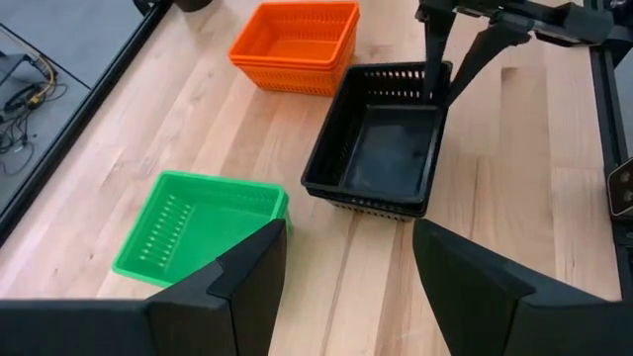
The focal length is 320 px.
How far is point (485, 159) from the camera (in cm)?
34.6
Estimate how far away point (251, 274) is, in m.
0.07
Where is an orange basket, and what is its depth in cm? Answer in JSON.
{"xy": [293, 47], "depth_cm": 49.3}
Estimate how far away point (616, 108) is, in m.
0.34
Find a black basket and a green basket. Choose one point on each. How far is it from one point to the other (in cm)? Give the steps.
Black basket: pixel (370, 168), depth ≈ 37.0 cm
Green basket: pixel (203, 212), depth ≈ 38.7 cm
Gap across the image ≈ 20.6 cm
Depth gap = 38.7 − 37.0 = 1.7 cm
Distance = √(gap across the image² + depth gap²) = √(20.6² + 1.7²) = 20.7 cm
